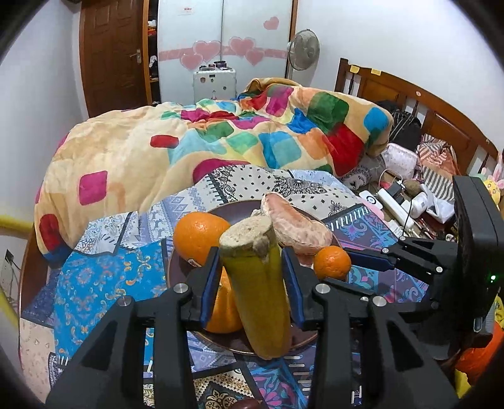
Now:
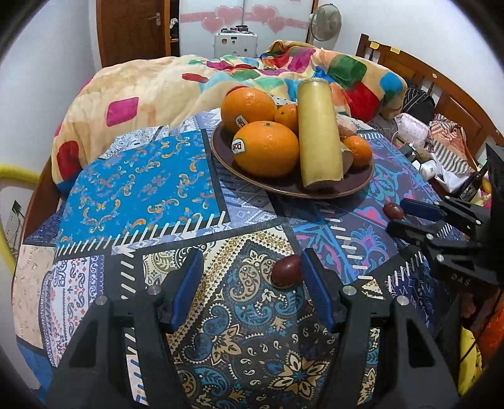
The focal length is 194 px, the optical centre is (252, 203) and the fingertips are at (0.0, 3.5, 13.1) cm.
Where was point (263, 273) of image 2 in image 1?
[224, 406]
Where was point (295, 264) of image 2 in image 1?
[252, 406]
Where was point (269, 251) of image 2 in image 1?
[229, 391]
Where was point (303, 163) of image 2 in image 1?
[247, 336]
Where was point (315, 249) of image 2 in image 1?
[271, 387]
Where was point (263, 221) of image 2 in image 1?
[223, 365]
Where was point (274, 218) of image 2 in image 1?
[233, 362]
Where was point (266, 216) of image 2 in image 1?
[226, 360]
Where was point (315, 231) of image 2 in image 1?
[272, 371]
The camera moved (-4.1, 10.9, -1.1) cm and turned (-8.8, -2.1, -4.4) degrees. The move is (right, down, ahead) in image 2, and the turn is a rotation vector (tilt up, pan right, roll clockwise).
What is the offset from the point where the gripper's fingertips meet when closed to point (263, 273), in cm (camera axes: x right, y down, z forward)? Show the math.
In image 1: (224, 406)
Lens distortion: too large to triangulate
Estimated depth ~ 13.3 cm
Right of the camera ~ 0.8 cm
Down from the camera ~ 5.0 cm
From the fingertips = (right, down, depth) - fingertips = (0.8, 5.0, 13.3) - (0.0, 3.5, 13.1) = (0.8, 1.5, 0.2) cm
Would the fingertips close on that exact spot? maybe
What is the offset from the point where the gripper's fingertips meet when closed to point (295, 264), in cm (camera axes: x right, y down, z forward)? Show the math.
In image 1: (252, 406)
Lens distortion: too large to triangulate
Estimated depth ~ 12.1 cm
Right of the camera ~ 2.8 cm
Down from the camera ~ 4.0 cm
From the fingertips = (right, down, depth) - fingertips = (2.8, 4.0, 12.1) - (0.0, 3.5, 13.1) = (2.8, 0.5, -1.0) cm
Would the fingertips close on that exact spot? maybe
